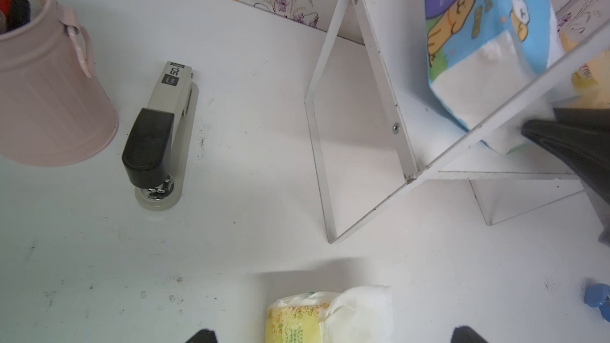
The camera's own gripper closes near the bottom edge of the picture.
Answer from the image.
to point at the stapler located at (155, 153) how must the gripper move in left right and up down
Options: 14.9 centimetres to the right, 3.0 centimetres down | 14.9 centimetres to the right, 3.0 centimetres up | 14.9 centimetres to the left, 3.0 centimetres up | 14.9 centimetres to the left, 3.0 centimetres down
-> 14.9 centimetres to the left, 3.0 centimetres up
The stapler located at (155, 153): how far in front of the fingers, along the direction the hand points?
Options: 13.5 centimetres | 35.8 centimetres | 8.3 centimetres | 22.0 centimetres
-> 13.5 centimetres
